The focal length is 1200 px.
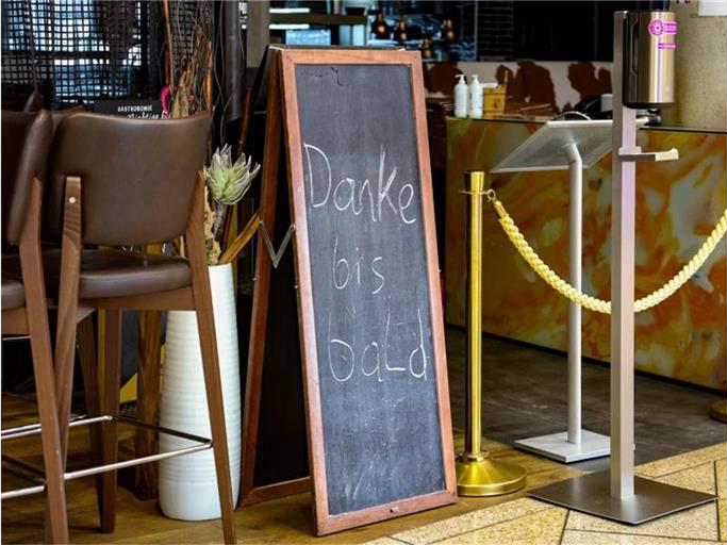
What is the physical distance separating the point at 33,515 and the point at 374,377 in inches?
42.0

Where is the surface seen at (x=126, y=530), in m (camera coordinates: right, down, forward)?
(-0.66, 0.72, 3.34)

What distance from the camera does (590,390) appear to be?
16.5 feet

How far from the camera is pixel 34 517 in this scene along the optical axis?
3.47 metres

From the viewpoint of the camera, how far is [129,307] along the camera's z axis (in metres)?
2.81

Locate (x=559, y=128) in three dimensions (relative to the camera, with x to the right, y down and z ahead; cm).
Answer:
(63, -46, 385)

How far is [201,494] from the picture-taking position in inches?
134

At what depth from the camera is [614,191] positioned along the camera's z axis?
3.31 meters

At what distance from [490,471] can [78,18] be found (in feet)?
7.44

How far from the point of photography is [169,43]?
4.46 metres

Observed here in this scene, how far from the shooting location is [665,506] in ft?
11.3

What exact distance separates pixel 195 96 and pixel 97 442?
135 cm

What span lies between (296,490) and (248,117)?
115 centimetres

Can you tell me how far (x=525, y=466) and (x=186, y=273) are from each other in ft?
5.28

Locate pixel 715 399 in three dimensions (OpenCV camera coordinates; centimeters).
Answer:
(142, 51, 484)

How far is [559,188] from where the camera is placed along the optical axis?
5.51 m

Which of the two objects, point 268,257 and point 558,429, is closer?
point 268,257

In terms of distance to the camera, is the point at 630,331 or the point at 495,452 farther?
the point at 495,452

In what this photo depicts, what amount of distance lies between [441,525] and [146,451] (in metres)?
0.92

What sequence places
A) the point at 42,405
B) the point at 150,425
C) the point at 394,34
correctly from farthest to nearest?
the point at 394,34
the point at 150,425
the point at 42,405

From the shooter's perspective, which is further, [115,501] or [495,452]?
[495,452]

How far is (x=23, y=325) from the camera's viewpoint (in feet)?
8.29

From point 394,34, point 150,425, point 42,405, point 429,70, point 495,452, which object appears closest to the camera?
point 42,405
